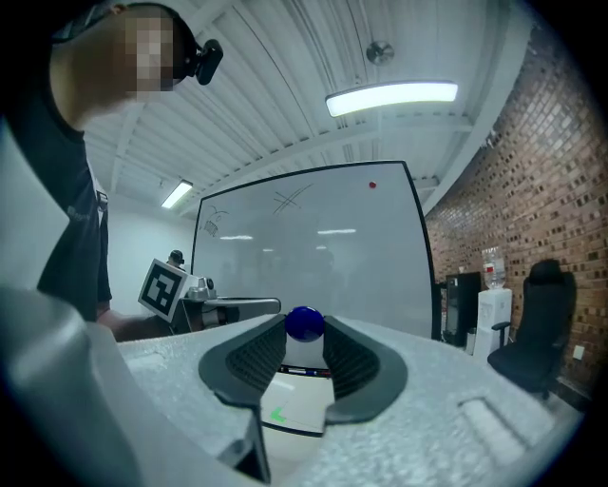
(1) I want to know how far the red magnet at (371, 185) is from the camera. Roughly is fine.
Solution: 56 cm
(2) I'd like the distance from the camera to the small blue round magnet at (305, 323). Roughly is fine.
Solution: 10 cm
(3) Can you estimate how far the small blue round magnet at (305, 323) is from point (278, 205)? Roughly is fine.
Solution: 61 cm
(4) Of point (256, 159) and point (278, 205), which has the smaller depth?
Solution: point (278, 205)
(5) Let me know the depth of point (405, 221). Roughly is fine.
Solution: 50 cm
(6) Between point (331, 295) and point (203, 149), which is nearer the lens?
Solution: point (331, 295)
(7) In this image, is point (294, 201) over 90 cm away from the camera?
Solution: no
(8) what depth is point (310, 270) at
Roughly is fine.
Solution: 56 cm
